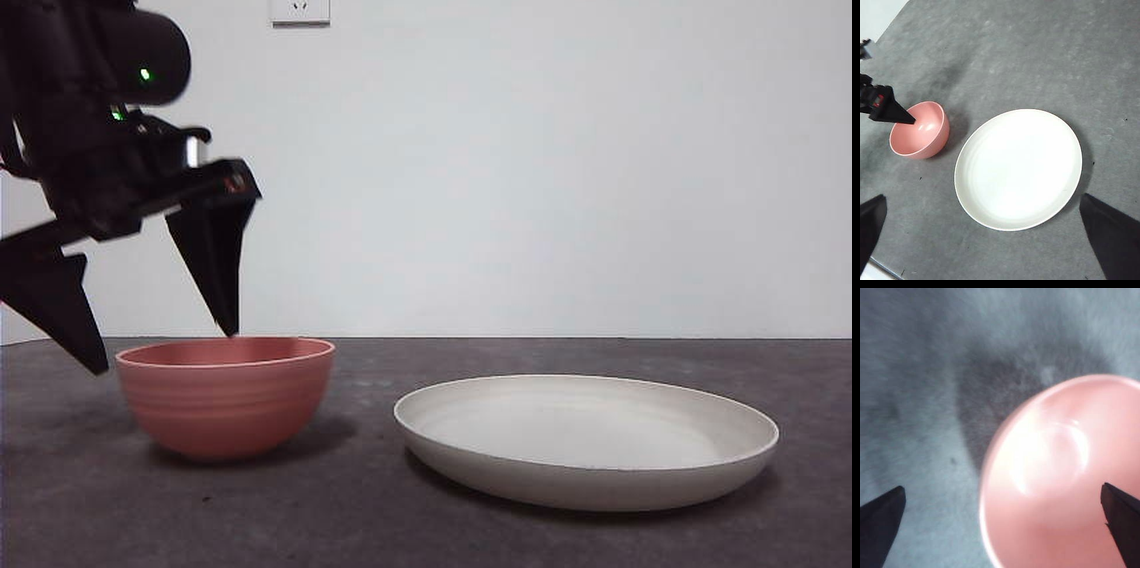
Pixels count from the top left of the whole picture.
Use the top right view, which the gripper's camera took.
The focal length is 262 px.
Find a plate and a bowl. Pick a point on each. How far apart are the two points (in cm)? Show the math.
Plate: at (1019, 169), depth ~ 41.2 cm
Bowl: at (923, 131), depth ~ 54.3 cm
Offset across the image ~ 19.2 cm
Depth offset = 54.3 - 41.2 = 13.1 cm
Straight-line distance = sqrt(offset across the image**2 + depth offset**2) = sqrt(19.2**2 + 13.1**2) = 23.2 cm
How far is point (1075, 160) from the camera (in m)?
0.370
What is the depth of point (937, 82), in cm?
63.9
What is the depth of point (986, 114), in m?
0.514
